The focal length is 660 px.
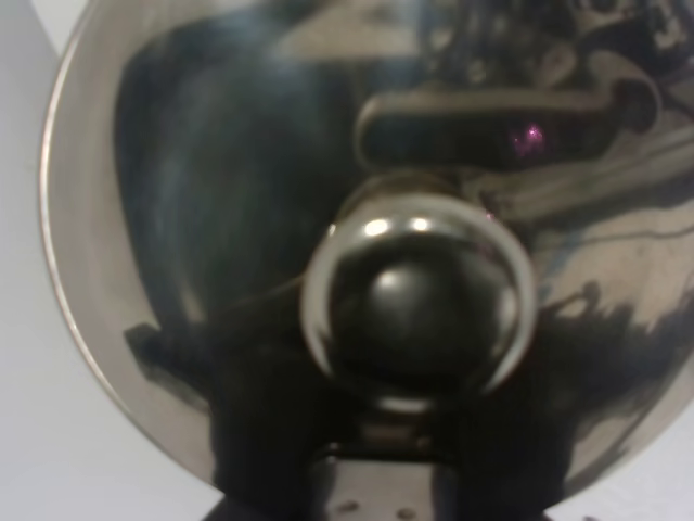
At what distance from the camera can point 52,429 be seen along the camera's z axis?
1.241 ft

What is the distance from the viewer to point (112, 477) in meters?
0.395

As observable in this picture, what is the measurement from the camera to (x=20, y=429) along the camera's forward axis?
369mm

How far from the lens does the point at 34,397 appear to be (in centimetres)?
37.7

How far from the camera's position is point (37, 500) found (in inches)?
14.53

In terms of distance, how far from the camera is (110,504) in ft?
1.288

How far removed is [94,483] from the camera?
15.28 inches

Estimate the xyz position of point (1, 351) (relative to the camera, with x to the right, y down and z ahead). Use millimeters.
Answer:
(-200, 49, 377)

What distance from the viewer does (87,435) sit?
388mm

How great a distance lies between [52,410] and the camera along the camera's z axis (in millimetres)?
380

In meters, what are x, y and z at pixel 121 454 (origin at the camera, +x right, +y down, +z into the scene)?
(-0.139, 0.114, 0.399)
